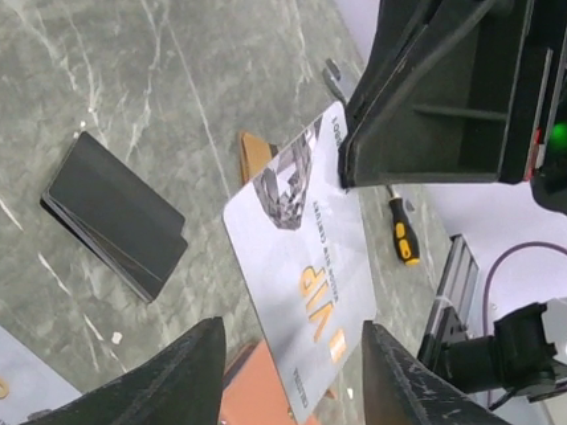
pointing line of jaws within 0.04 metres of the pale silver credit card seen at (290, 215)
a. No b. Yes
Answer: b.
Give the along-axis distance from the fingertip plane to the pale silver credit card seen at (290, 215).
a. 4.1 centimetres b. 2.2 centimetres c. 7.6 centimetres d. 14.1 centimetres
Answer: b.
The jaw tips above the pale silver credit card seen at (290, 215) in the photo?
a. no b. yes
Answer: a.
